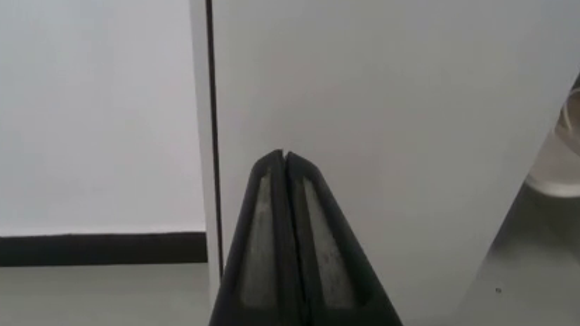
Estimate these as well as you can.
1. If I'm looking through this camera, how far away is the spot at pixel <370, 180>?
Somewhere near 33.6 centimetres.
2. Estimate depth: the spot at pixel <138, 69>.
The spot at pixel <138, 69> sits about 53.8 centimetres away.
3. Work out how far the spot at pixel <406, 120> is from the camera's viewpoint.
I'd estimate 30.9 centimetres.
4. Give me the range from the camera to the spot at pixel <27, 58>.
That's 51.5 centimetres.
